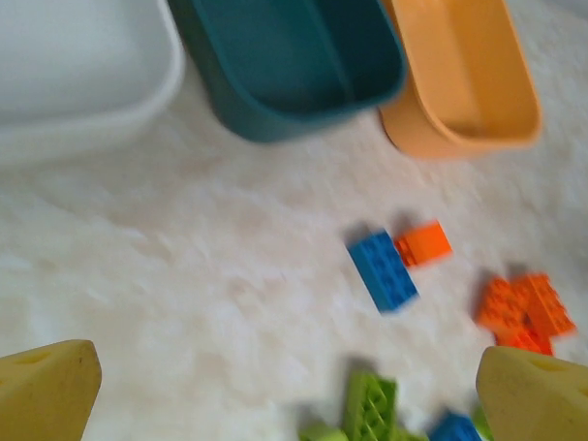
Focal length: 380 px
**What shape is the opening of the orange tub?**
It is a rectangle with rounded corners.

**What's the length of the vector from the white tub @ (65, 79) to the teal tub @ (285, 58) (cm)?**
18.0 centimetres

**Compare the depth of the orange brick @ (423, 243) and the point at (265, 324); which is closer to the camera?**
The point at (265, 324)

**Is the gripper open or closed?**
Wide open

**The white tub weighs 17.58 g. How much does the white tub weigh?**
The white tub weighs 17.58 g.

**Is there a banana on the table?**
No, there isn't.

